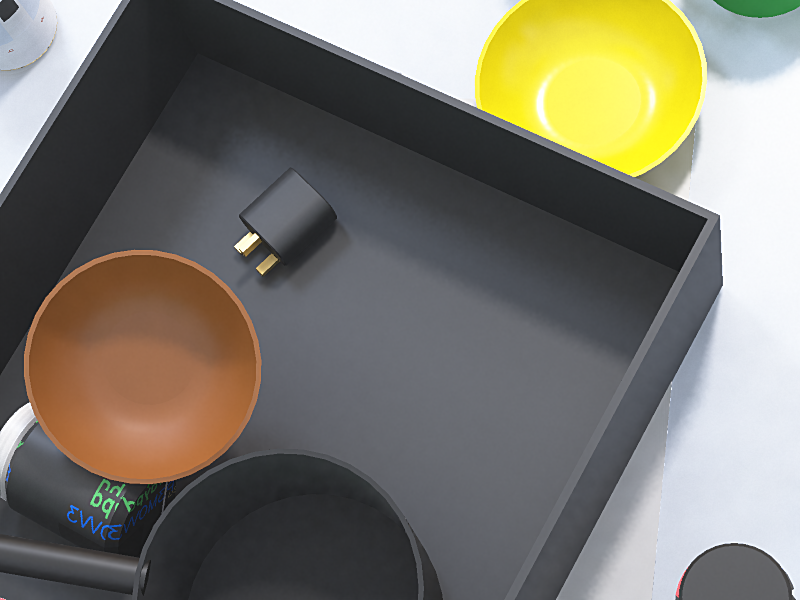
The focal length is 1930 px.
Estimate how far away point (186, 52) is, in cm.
131.3
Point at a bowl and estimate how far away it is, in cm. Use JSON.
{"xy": [596, 77], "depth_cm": 126.7}
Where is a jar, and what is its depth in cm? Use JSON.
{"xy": [74, 492], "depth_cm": 116.3}
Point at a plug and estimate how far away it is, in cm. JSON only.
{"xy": [285, 220], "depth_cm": 124.0}
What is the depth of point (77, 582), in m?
1.119
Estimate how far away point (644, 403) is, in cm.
114.5
